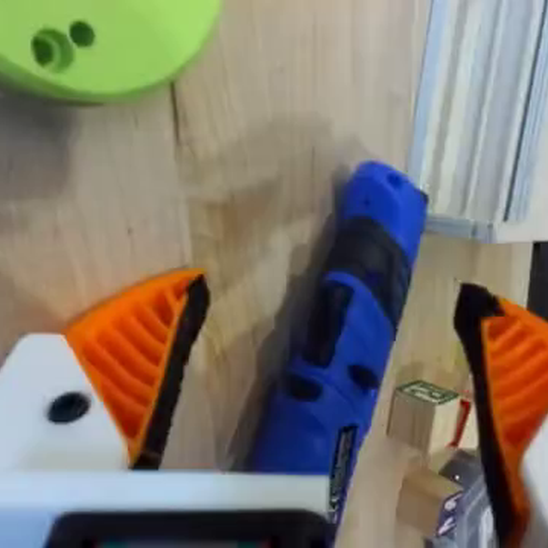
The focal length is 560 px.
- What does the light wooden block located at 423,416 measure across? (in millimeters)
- Roughly 40 mm.
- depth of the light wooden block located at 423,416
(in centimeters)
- About 31.4 cm.
